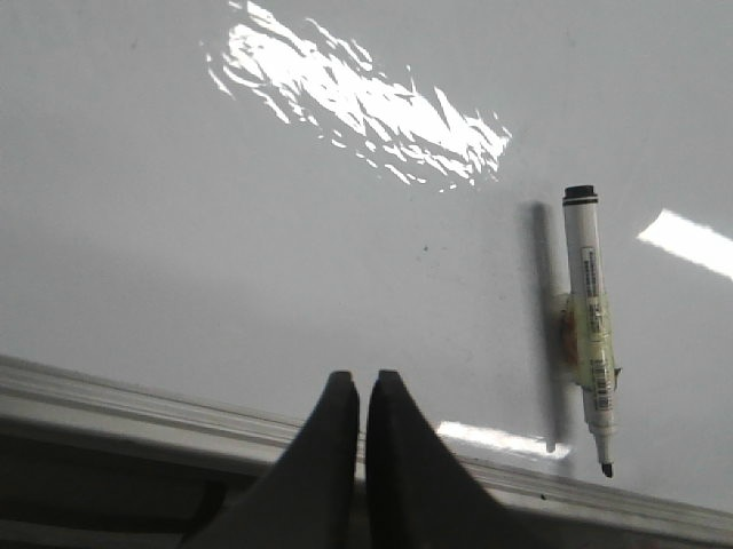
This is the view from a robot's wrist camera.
Operator: Can you see if the white-barrelled marker at (x=597, y=374) is left of the fingertips?
Robot: no
Operator: Distance from the jaw tips to the white-barrelled marker at (x=597, y=374) along the approach axis? Use a full sentence.
Robot: In the pointing direction, the distance still to close between the jaws and the white-barrelled marker at (x=597, y=374) is 13.1 cm.
